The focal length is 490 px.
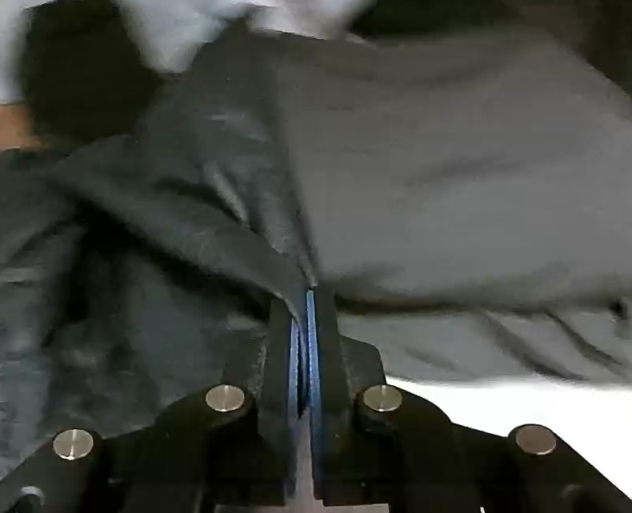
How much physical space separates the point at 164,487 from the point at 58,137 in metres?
0.306

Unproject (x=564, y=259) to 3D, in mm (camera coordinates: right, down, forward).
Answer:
(105, 5, 191)

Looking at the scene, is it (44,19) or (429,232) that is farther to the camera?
(44,19)

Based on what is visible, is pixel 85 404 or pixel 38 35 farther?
pixel 38 35

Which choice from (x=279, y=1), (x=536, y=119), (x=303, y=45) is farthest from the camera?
(x=279, y=1)

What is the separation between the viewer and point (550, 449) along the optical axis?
67 mm

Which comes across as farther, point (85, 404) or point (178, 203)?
point (178, 203)

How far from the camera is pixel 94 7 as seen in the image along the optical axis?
364 millimetres

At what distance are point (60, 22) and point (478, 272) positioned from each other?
0.375 m

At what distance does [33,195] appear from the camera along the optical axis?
20.0cm

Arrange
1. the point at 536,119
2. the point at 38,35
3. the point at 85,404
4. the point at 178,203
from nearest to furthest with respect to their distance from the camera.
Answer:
the point at 85,404 → the point at 178,203 → the point at 536,119 → the point at 38,35

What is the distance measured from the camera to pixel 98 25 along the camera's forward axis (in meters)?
0.355

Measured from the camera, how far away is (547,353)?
0.211 m

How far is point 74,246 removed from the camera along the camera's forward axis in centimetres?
19.3

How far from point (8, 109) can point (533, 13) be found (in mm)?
444

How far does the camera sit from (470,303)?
0.207m

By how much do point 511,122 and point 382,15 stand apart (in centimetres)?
28.6

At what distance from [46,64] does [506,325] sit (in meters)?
0.360

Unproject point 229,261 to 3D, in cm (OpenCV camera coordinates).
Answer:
(-3.0, 0.2, 17.0)

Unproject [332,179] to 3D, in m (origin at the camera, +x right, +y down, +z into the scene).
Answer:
(0.007, -0.033, 0.210)

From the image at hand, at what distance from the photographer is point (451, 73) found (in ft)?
0.821

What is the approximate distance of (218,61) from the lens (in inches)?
9.52
